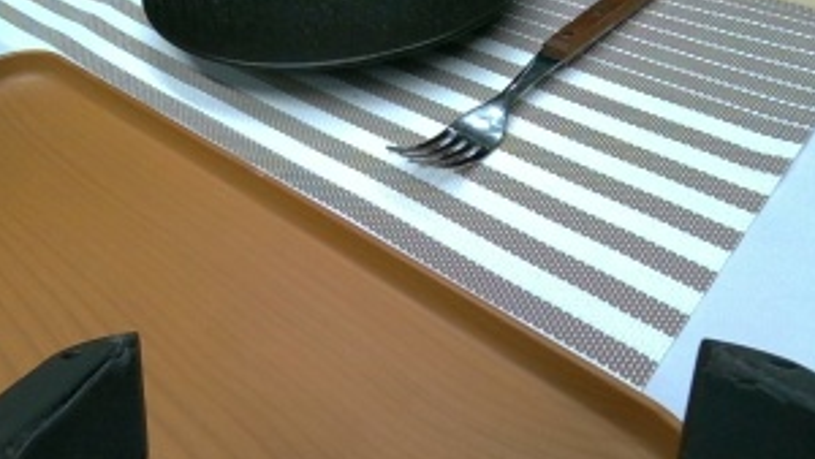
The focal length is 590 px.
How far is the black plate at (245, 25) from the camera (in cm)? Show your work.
Actual size ≈ 15.7 cm
Opposite edges: (153, 27), (479, 27)
Size in pixels = 479 − 153 = 326 px
Distance = focal length × actual size ÷ size in pixels = 590 × 15.7 ÷ 326 = 28.4 cm
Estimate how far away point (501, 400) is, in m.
0.178
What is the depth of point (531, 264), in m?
0.211
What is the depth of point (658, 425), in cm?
16.0
